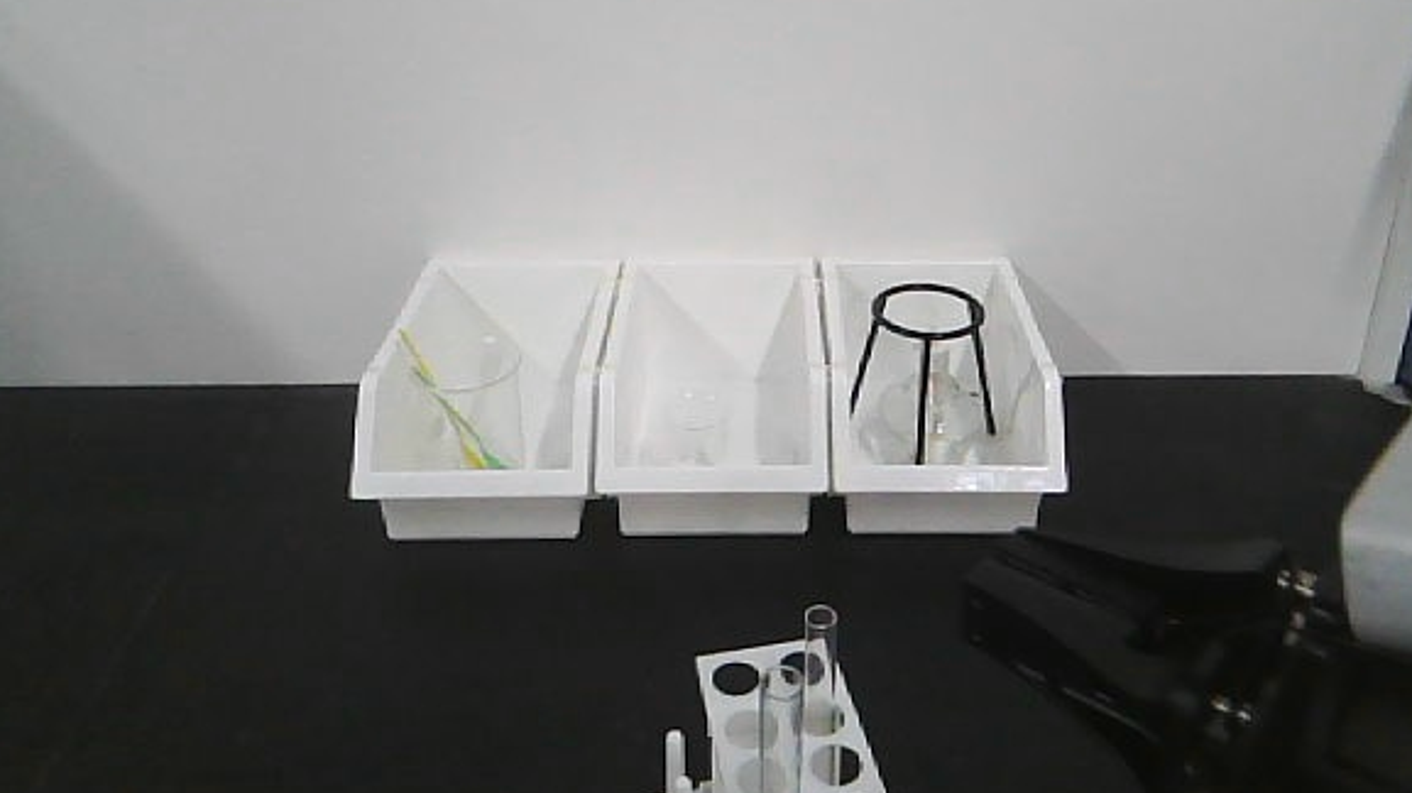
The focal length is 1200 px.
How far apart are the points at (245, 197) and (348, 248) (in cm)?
8.8
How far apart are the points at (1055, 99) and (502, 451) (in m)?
0.501
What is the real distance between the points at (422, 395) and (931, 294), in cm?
40.2
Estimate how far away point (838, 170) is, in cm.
94.9
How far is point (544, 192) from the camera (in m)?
0.953
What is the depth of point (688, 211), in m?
0.961
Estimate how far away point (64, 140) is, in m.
0.925
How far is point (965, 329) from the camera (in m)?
0.980
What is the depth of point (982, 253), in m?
0.973
